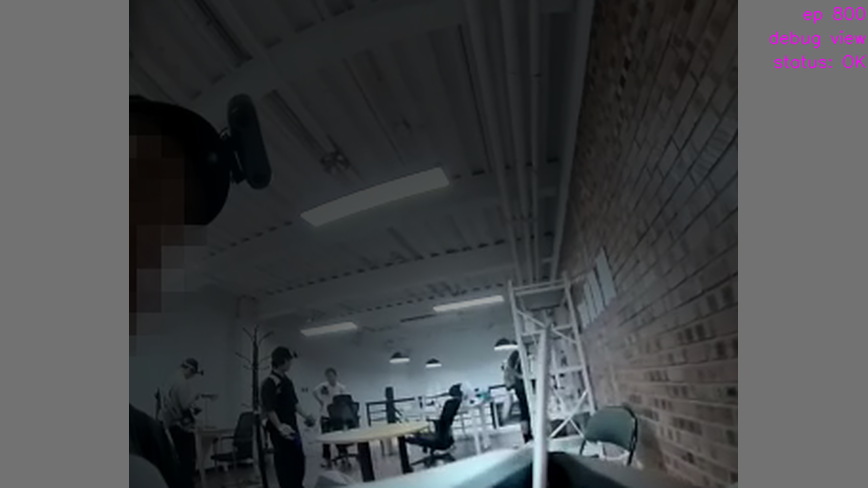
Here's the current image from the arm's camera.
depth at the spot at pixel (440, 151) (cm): 266.0
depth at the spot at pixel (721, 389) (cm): 40.5
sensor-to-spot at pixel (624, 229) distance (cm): 104.4
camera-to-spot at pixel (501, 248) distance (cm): 415.7
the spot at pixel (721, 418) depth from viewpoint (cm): 39.0
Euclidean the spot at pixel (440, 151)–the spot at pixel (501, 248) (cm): 196.4
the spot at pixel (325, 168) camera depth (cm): 204.5
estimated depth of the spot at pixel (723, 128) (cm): 38.9
